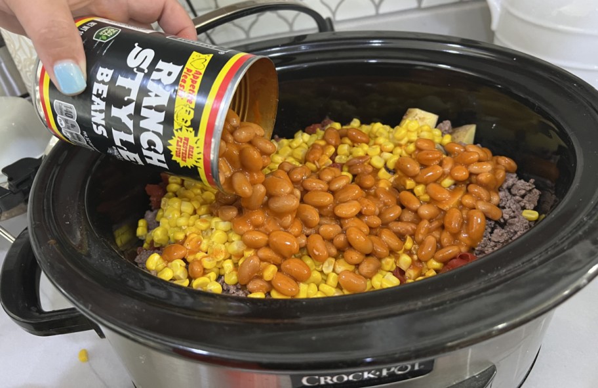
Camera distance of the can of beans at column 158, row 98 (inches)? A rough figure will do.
15
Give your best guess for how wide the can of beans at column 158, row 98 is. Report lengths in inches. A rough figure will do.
3
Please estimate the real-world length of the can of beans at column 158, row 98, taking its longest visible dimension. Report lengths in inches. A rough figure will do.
5
